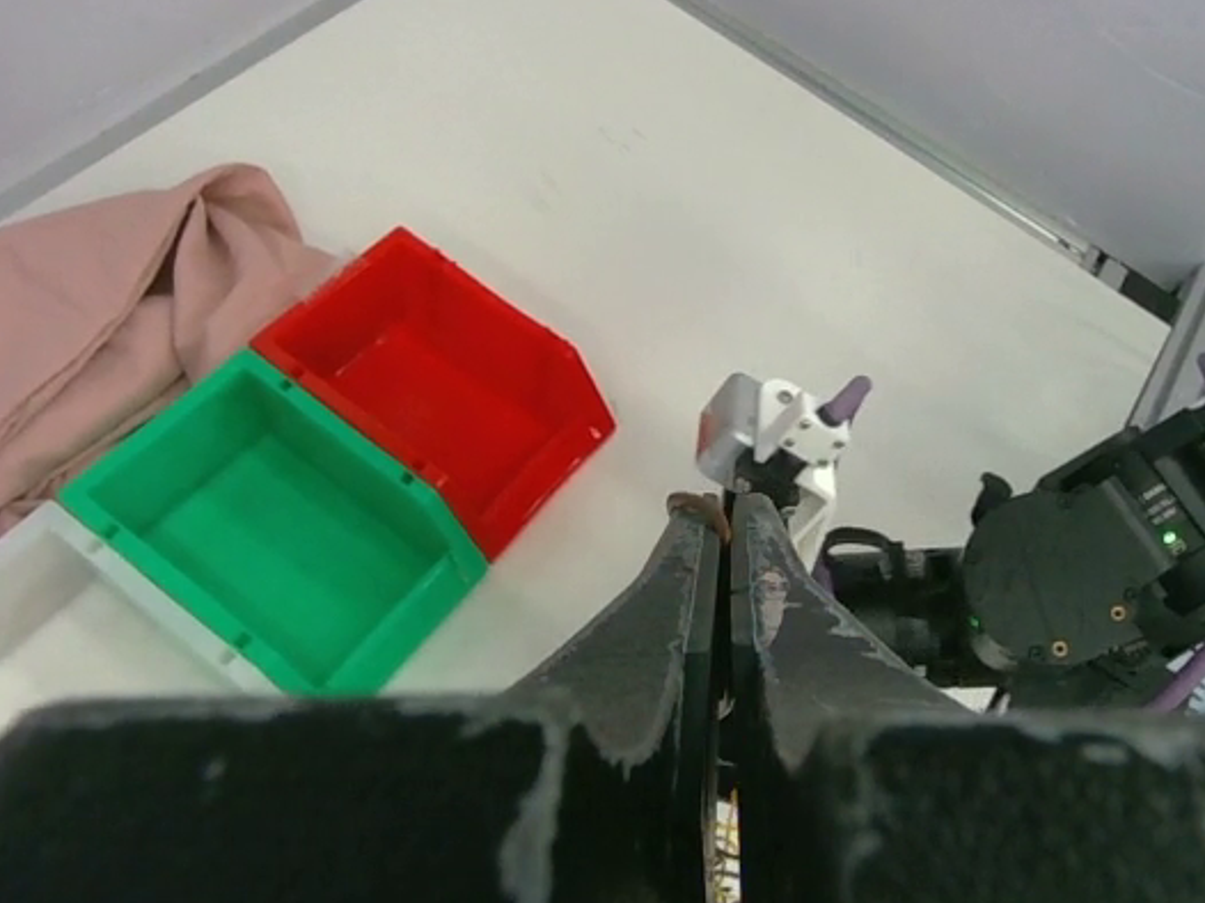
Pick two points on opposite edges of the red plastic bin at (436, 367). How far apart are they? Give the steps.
Actual span ≈ 18.0 cm
Edge pixels: (336, 278), (561, 479)
Apparent span = √((561 - 336)² + (479 - 278)²) = 302 px
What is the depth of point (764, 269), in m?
0.765
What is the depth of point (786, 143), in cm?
84.0
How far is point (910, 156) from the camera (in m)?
0.881
